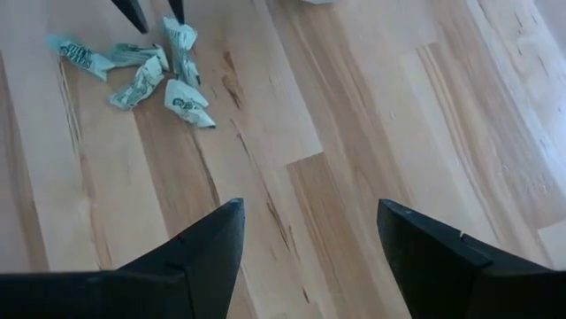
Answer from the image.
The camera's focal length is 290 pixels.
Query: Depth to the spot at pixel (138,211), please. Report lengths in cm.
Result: 21.6
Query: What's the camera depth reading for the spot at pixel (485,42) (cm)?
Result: 24.1
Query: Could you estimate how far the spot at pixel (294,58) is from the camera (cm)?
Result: 23.7
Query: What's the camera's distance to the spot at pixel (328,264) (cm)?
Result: 21.0
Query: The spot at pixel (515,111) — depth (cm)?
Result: 23.1
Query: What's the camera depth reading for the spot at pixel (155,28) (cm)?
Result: 24.1
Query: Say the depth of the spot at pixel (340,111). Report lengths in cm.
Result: 23.0
